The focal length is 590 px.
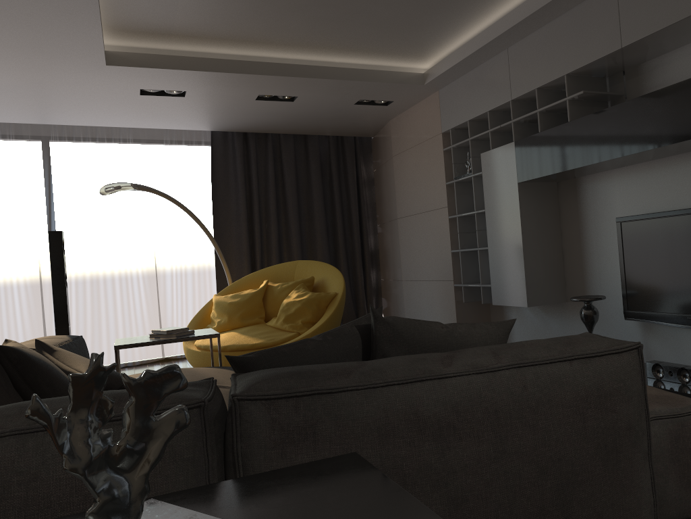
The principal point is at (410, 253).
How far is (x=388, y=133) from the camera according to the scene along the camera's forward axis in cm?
677

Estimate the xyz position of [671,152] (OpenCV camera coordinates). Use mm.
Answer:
(1574, -609, 3579)

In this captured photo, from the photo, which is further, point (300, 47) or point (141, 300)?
point (141, 300)

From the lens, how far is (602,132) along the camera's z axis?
373 centimetres

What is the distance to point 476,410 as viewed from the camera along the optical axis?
1390mm

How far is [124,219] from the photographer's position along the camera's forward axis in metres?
6.49

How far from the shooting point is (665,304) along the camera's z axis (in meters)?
3.69

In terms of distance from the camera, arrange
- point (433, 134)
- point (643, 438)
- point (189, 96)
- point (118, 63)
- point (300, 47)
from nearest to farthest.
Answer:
point (643, 438) < point (118, 63) < point (300, 47) < point (189, 96) < point (433, 134)

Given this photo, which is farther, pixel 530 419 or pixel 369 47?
pixel 369 47

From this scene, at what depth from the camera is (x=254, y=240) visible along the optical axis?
6.85m

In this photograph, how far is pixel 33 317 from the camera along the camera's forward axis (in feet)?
19.8

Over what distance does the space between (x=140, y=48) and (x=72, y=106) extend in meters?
1.19

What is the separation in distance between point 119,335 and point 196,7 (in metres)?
3.92

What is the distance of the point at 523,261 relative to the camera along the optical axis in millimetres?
4573

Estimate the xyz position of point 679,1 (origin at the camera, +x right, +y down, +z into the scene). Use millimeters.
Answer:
(1434, -1346, 3169)

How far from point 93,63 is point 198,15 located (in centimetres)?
89

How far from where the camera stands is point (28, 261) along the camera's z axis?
600 centimetres

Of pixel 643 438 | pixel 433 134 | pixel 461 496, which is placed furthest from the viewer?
pixel 433 134

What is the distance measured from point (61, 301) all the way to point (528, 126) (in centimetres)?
345

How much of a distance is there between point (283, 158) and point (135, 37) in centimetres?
280

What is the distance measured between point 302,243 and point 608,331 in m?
4.07

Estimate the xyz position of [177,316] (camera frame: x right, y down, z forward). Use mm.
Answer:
(-2644, 714, 6734)

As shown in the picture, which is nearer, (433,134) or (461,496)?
(461,496)
